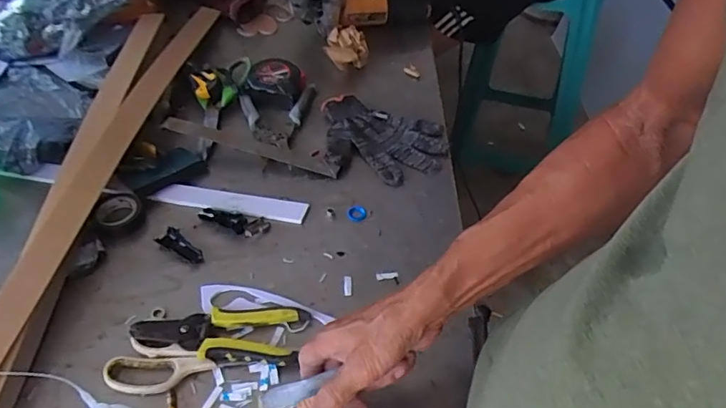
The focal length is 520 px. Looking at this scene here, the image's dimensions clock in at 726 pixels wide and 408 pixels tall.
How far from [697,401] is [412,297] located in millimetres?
212

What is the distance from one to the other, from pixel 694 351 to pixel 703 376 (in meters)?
0.01

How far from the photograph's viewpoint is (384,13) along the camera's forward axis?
3.154 feet

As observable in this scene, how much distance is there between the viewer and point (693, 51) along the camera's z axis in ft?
1.02

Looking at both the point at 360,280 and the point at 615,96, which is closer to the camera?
the point at 360,280

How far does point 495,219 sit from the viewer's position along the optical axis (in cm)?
42.1

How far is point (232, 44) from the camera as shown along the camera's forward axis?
3.131ft

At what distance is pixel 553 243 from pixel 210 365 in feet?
1.11

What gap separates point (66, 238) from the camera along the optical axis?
60.2 cm

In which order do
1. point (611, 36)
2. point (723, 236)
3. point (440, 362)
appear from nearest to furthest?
point (723, 236) < point (440, 362) < point (611, 36)

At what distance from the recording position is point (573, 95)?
1480 millimetres

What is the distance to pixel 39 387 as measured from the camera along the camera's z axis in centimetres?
49.9

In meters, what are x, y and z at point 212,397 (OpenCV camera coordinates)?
(-0.143, 0.183, 0.498)

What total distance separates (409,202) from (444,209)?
1.84 inches

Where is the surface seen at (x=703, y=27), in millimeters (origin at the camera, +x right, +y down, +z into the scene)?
(194, -101, 297)

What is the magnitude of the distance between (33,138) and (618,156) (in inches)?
26.41

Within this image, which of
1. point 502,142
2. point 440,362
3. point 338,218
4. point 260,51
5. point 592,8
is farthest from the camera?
point 502,142

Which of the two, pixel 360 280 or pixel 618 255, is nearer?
pixel 618 255

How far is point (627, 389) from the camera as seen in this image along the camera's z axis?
248 mm

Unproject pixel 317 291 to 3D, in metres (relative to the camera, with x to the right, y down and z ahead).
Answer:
(-0.050, 0.097, 0.580)

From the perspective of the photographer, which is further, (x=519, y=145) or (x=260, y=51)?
(x=519, y=145)

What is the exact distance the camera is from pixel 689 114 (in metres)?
0.37

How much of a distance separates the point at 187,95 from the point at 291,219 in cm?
31.2
